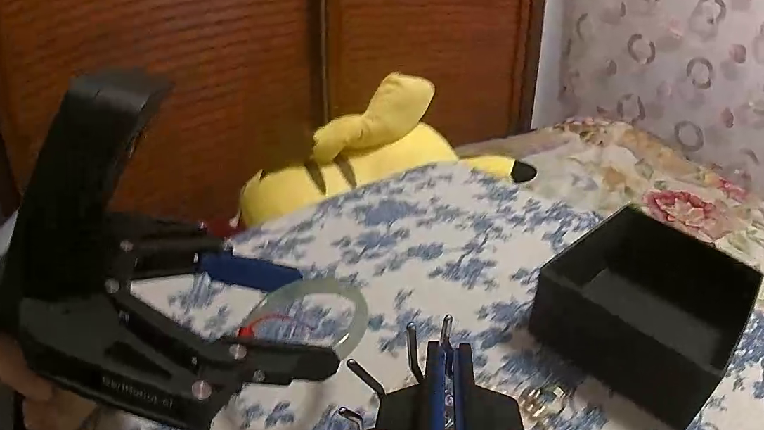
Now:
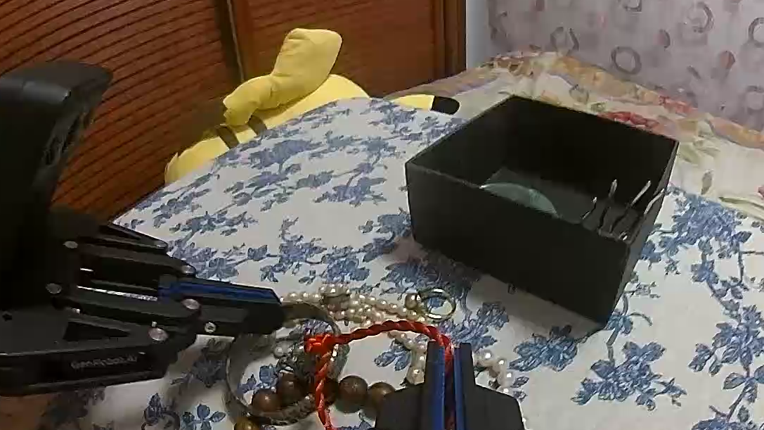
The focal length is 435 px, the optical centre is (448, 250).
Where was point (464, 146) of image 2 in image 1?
[584, 253]
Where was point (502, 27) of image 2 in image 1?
[573, 86]
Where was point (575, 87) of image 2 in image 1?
[641, 161]
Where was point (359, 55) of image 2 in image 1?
[441, 102]
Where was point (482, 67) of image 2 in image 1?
[554, 129]
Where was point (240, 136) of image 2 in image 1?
[326, 172]
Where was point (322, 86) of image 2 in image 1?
[410, 134]
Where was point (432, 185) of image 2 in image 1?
[563, 296]
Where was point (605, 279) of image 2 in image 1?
[696, 399]
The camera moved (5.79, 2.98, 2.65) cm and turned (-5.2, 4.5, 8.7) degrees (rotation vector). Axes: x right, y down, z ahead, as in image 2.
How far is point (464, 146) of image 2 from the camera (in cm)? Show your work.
Match in image 1: (584, 253)
Lens distortion: small
With the camera's turn undone = (584, 253) rotated by (5.2, -4.5, -8.7) degrees = (544, 196)
Shift in x = 544 - 464 = 80 px
Pixels from centre = 544 - 448 = 96 px
Depth = (focal length * move right - pixels from centre * move ahead) / shift = (435 * 5.79 - 96 * 2.65) / 80 = (2518.65 - 254.4) / 80 = 2264.25 / 80 = 28.3 cm
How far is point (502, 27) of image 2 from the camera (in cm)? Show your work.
Match in image 1: (573, 86)
Lens distortion: too large to triangulate
Estimated depth ≈ 211.0 cm
